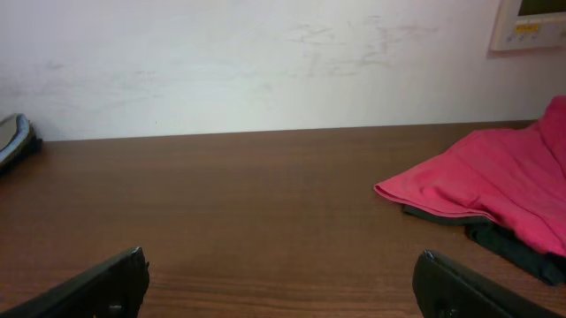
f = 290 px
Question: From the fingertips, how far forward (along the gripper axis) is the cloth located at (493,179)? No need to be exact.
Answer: 10 in more.

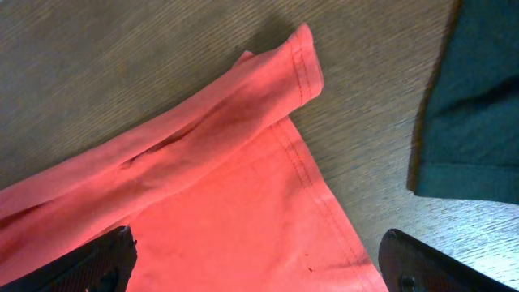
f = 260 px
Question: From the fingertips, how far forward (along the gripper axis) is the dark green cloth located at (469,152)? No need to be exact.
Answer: 3 in more.

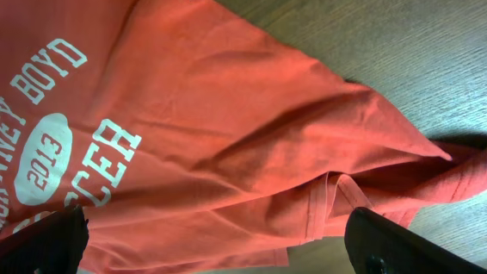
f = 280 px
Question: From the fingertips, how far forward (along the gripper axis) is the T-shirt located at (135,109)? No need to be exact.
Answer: 8 in more.

